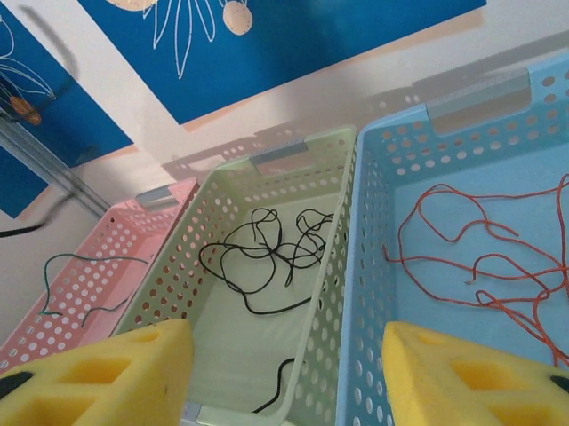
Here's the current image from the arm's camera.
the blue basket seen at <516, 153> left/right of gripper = right
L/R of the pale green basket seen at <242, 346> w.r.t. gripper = left
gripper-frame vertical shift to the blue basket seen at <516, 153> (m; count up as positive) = -0.021
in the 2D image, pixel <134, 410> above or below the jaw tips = below
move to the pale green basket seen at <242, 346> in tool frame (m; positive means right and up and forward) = [-0.043, -0.198, 0.177]
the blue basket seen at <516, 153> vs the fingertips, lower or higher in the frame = higher
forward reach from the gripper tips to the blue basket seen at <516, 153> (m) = 0.243
